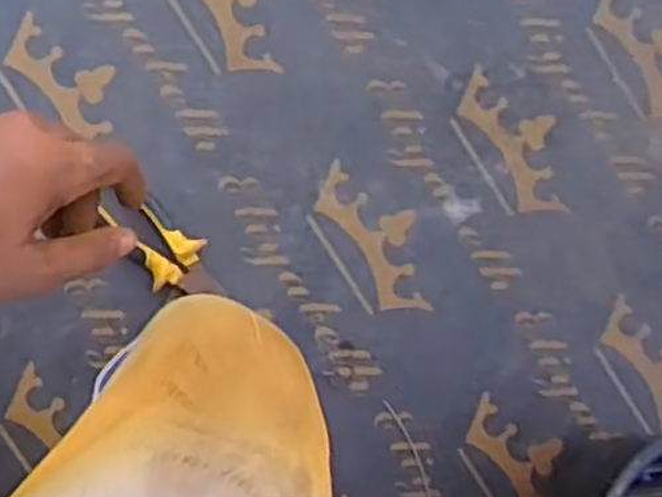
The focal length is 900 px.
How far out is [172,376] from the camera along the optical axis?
0.53 m

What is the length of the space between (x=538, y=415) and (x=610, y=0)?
43.0 centimetres

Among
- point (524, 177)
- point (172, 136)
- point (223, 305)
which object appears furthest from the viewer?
point (524, 177)

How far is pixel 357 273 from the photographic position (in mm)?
906

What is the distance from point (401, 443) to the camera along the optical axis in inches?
35.51

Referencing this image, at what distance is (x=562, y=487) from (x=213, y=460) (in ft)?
1.68

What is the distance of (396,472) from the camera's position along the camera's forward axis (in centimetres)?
89.8

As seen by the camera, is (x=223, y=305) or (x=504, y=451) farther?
(x=504, y=451)

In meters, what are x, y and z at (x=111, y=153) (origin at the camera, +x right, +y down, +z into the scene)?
(-0.098, -0.042, 0.395)

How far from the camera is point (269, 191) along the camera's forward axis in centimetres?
88.4

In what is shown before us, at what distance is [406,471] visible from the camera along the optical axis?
2.958ft

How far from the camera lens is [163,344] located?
0.54 metres

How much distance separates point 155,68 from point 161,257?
184mm

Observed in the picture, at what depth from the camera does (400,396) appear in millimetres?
907

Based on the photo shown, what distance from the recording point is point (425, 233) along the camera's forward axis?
3.038 feet

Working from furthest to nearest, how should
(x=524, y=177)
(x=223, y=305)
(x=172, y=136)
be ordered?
(x=524, y=177)
(x=172, y=136)
(x=223, y=305)

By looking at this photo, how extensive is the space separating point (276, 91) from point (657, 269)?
1.494ft

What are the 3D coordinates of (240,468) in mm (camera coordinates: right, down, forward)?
(-53, 128, 513)

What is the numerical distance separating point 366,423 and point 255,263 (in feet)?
0.63

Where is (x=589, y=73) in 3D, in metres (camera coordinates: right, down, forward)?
(0.258, -0.176, 0.992)

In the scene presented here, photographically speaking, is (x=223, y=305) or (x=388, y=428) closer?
(x=223, y=305)

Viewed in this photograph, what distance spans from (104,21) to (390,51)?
286 millimetres
